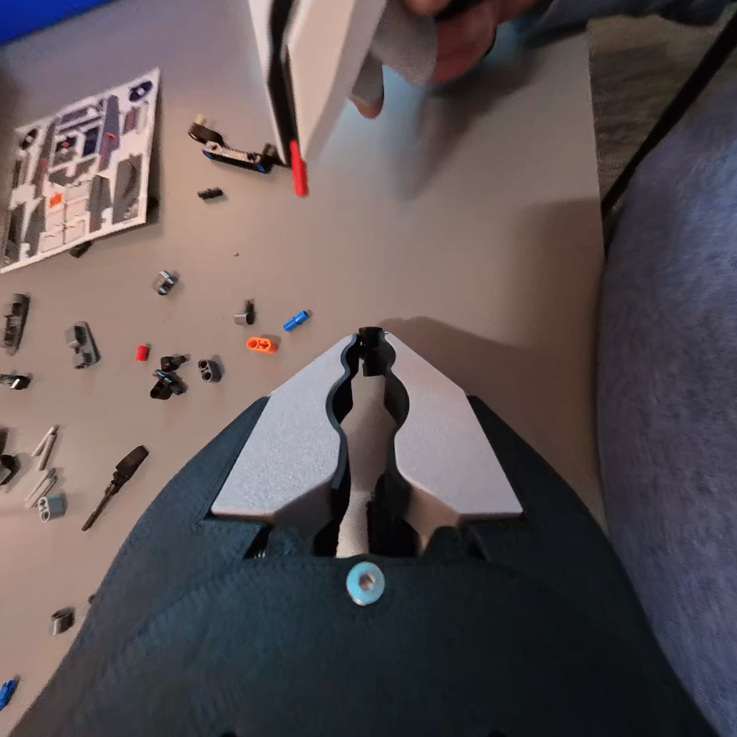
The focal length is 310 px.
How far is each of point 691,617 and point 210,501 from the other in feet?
0.449

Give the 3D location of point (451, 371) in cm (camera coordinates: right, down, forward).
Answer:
(4.2, 0.1, 15.7)

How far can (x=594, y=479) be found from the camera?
0.135 meters

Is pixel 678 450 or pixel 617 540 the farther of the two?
pixel 617 540

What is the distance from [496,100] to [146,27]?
319 millimetres

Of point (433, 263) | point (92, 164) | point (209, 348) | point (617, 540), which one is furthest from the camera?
point (92, 164)

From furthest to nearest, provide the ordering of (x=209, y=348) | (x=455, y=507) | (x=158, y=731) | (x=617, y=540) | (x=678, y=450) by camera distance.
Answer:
(x=209, y=348) > (x=617, y=540) > (x=678, y=450) > (x=455, y=507) > (x=158, y=731)

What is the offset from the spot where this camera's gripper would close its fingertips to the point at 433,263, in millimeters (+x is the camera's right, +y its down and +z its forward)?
(35, -43, 19)

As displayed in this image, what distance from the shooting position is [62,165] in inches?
10.08

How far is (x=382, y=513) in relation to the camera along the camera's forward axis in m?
0.152

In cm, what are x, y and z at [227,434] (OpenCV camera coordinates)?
(-3.7, 1.7, 8.1)

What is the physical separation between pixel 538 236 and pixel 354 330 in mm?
107

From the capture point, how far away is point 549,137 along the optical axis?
0.550 feet

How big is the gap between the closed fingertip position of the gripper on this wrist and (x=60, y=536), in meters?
0.230

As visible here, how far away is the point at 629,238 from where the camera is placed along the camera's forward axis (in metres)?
0.131

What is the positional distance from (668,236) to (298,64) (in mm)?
139

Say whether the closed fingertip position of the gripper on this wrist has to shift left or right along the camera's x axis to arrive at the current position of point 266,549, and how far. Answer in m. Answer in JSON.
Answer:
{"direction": "left", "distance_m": 0.020}

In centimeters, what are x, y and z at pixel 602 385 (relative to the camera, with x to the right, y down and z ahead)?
(9.7, 0.7, 12.8)

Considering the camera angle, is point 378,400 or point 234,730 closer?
point 234,730

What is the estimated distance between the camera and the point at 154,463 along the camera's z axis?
0.187m

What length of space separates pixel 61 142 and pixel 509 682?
0.428 metres

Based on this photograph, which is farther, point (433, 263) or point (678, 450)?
point (433, 263)

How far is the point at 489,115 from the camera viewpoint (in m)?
0.178

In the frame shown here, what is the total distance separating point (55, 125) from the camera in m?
0.272

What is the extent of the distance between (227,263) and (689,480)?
242 millimetres

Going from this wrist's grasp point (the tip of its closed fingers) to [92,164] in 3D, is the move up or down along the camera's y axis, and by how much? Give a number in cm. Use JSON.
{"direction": "up", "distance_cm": 14.7}

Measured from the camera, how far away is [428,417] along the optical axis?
8.7 centimetres
